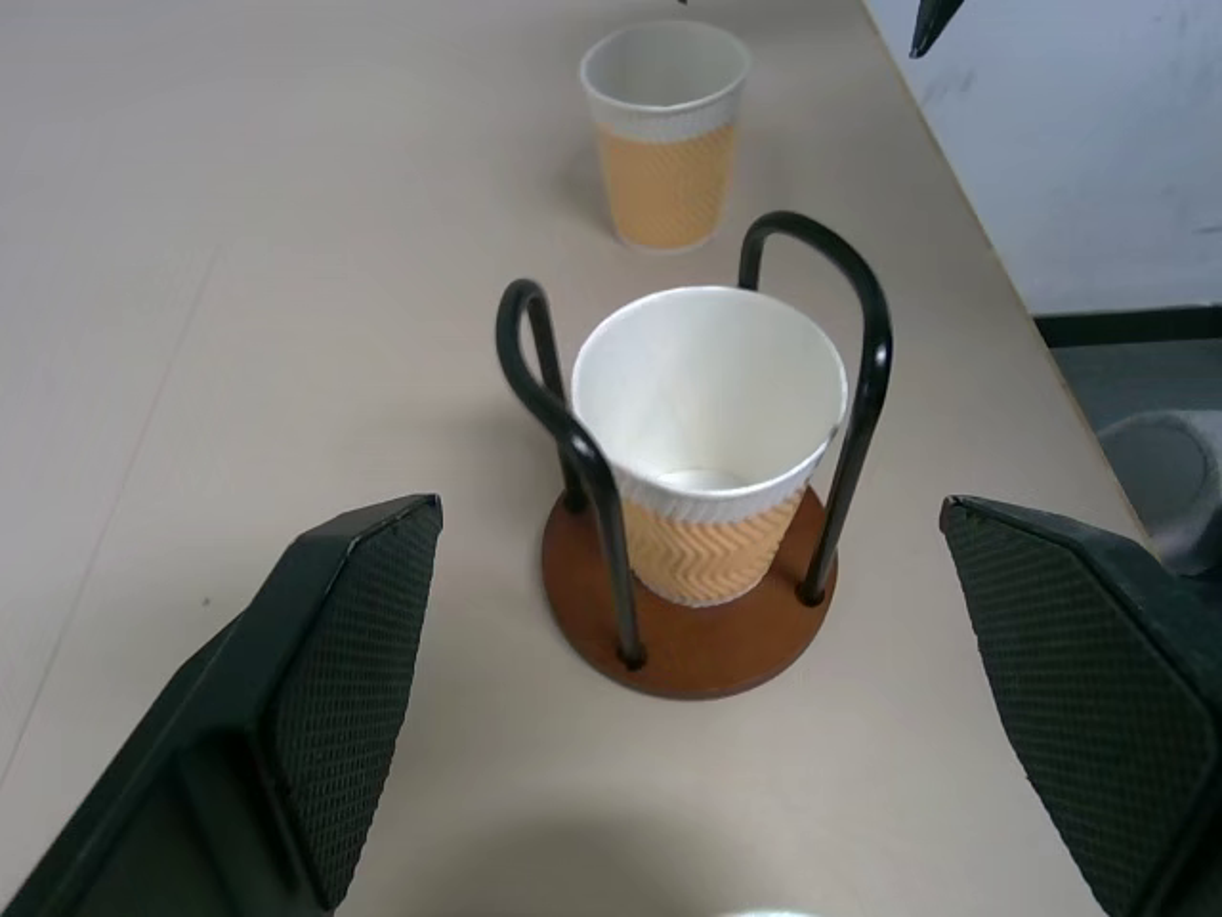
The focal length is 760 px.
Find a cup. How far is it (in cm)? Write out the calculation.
Position in the image: (663, 81)
Endpoints: (598, 136), (734, 136)
Size in the image = 734 - 598 = 136 px
True size ~ 5.9 cm
Distance from the camera = focal length * true size / size in the image = 760 * 5.9 / 136 = 33.0 cm
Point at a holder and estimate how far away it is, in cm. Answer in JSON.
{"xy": [718, 650], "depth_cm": 24.9}
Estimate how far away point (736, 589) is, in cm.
24.6
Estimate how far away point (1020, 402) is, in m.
0.31
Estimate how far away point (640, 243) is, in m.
0.37
